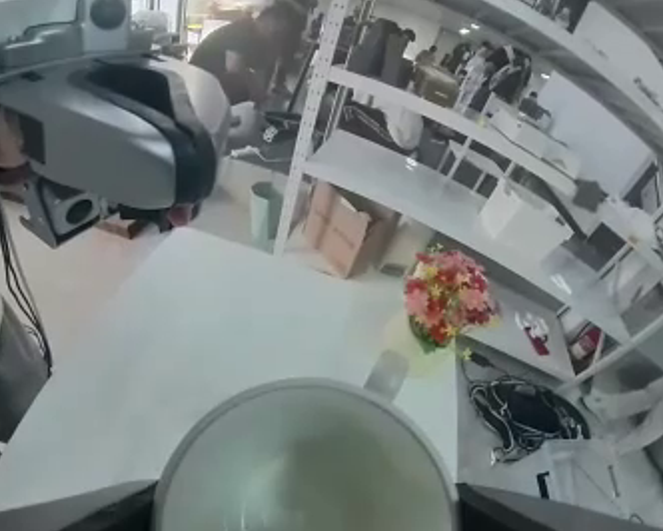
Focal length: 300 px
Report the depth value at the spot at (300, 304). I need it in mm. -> 531 mm
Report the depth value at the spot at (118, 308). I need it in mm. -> 415 mm
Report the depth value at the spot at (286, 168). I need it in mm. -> 1996 mm
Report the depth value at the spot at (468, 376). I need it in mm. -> 1499 mm
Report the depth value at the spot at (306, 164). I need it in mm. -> 1252 mm
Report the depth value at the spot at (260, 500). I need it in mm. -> 57 mm
